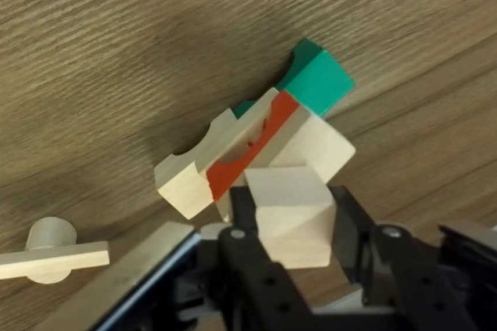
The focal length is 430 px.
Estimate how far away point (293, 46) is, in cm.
25.3
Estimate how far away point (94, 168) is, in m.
0.27
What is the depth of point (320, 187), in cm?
16.4
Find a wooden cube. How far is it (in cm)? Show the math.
Position in the image: (290, 189)
Endpoints: (284, 166), (308, 267)
Apparent size = √((308 − 284)² + (267 − 166)²) = 104 px
Physical size ≈ 4.2 cm
Depth = focal length × physical size / apparent size = 430 × 4.2 / 104 = 17.4 cm
